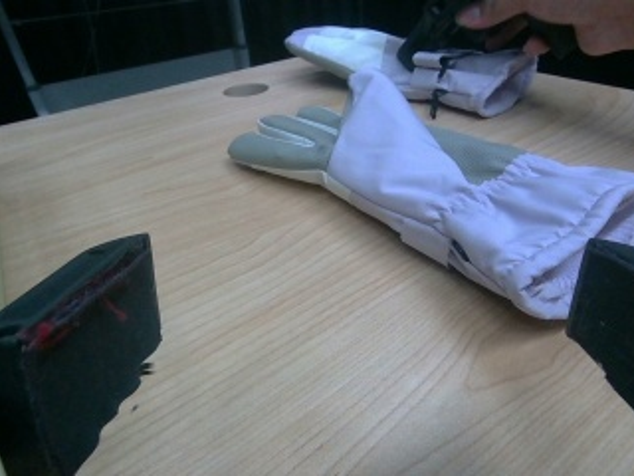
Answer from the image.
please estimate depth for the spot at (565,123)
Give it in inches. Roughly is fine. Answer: 13 in
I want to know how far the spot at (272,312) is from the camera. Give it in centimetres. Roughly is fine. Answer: 19 cm
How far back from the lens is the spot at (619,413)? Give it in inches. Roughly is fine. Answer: 5 in
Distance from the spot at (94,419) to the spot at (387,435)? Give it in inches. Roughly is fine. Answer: 4 in
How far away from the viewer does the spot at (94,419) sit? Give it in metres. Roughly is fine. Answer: 0.07 m
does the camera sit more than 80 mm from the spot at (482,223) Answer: yes
